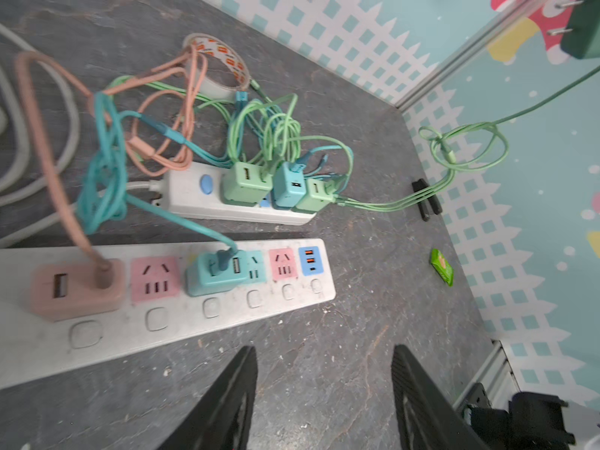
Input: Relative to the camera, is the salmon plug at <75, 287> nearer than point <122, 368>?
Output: Yes.
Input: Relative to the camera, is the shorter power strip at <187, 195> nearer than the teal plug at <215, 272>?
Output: No.
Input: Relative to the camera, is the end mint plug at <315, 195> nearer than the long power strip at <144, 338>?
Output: No.
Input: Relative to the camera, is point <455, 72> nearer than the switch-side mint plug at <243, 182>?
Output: No.
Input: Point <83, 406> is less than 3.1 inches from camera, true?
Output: No.
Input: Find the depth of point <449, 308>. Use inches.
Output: Close to 21.3 inches.
